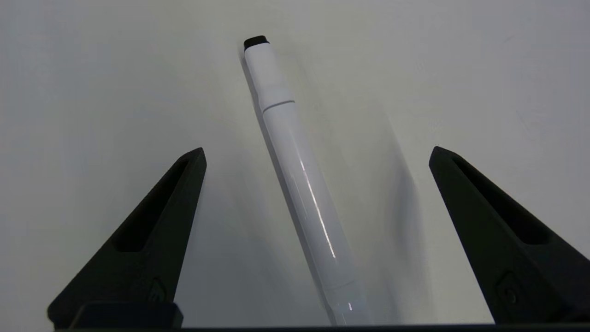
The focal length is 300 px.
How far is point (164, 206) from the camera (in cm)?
9.0
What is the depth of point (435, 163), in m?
0.117
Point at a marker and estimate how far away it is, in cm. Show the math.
Location: (300, 179)
Opposite edges: (287, 189), (322, 177)
Apparent size = √((322 − 287)² + (189 − 177)²) = 37 px
True size ≈ 1.7 cm
Depth = focal length × true size / apparent size = 300 × 1.7 / 37 = 13.8 cm
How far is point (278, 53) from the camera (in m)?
0.153
